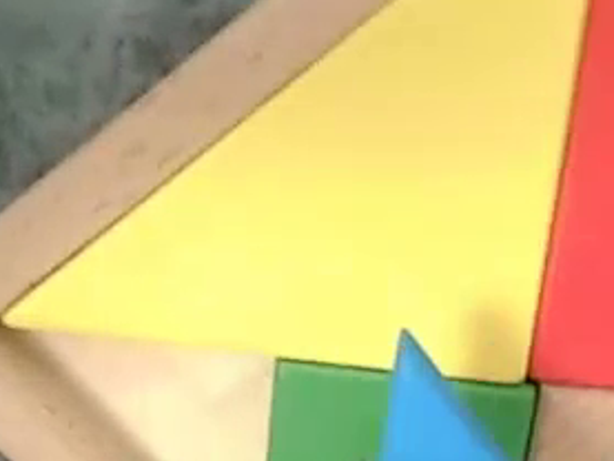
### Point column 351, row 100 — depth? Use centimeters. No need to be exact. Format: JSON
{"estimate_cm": 13}

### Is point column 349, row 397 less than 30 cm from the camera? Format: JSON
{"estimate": true}

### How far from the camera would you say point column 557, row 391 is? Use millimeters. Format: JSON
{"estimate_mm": 137}

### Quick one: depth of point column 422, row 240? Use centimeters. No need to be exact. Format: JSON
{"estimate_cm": 13}

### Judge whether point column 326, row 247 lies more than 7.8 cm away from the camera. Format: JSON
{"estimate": true}

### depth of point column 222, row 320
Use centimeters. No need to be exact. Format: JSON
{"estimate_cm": 14}

